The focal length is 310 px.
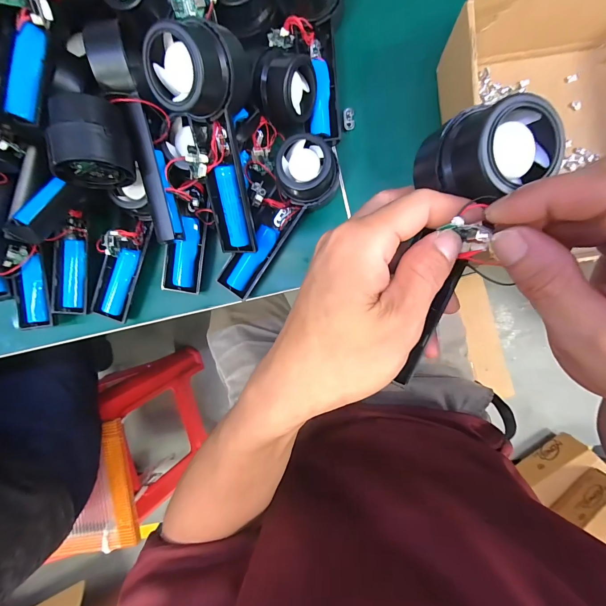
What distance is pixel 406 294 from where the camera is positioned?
0.475 ft

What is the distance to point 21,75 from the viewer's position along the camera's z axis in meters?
0.22

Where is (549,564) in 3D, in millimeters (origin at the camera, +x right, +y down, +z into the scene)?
(157, 166, 197)

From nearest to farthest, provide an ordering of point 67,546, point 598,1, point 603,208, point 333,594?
point 603,208
point 333,594
point 598,1
point 67,546

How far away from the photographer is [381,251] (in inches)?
5.64

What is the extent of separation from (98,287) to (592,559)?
44.6 centimetres

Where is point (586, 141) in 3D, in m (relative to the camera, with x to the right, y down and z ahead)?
(0.265, -0.151, 0.291)

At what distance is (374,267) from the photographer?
0.464ft

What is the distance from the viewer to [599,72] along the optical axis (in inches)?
11.44

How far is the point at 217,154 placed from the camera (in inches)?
9.86

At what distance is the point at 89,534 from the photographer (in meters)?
0.60

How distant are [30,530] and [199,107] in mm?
582

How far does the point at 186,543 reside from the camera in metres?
0.24

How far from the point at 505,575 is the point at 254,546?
0.538 ft

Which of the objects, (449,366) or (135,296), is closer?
(135,296)

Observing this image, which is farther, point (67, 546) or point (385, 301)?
point (67, 546)

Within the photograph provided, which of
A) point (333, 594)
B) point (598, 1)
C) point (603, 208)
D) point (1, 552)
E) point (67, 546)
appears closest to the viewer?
point (603, 208)

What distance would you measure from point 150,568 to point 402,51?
0.50 m

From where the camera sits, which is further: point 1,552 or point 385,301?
point 1,552

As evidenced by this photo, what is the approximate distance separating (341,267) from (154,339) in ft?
3.42

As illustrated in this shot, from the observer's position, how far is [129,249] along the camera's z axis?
307 millimetres

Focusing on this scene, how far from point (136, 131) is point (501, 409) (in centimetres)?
51.7

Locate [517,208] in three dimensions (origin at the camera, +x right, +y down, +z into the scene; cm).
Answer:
(9.3, -4.1, 13.5)
